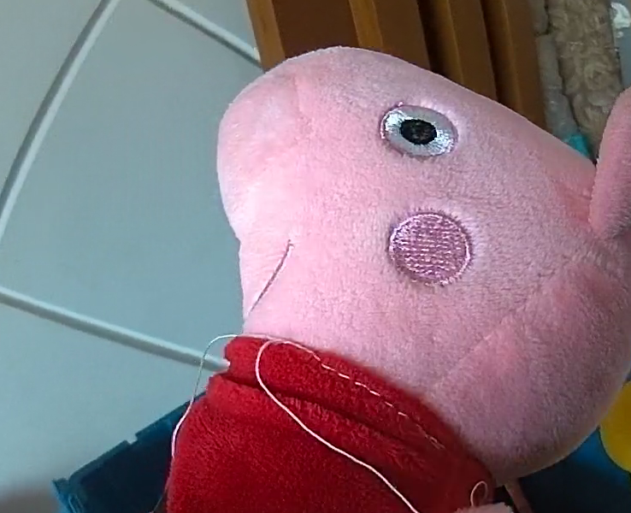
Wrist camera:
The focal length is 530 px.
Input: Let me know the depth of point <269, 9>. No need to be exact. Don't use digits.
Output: Sixty centimetres.
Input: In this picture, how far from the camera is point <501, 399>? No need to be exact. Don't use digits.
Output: Nine centimetres.
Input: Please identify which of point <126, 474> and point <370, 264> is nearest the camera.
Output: Point <370, 264>.
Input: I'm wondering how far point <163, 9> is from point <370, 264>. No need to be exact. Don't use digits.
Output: Sixty-six centimetres.
